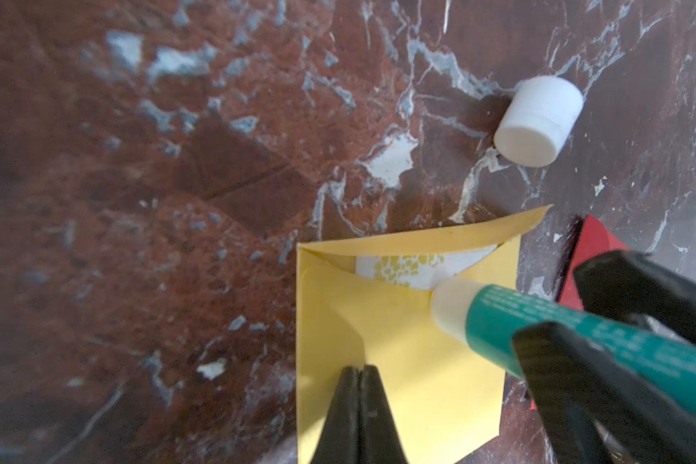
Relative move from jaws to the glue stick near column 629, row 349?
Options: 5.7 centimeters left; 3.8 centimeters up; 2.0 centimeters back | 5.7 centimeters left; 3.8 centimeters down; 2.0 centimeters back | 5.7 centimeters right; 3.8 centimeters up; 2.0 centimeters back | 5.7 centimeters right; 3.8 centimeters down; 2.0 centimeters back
5.7 centimeters right; 3.8 centimeters up; 2.0 centimeters back
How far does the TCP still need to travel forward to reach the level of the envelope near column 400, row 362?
1.1 centimeters
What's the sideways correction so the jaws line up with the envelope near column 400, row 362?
1.5 centimeters right
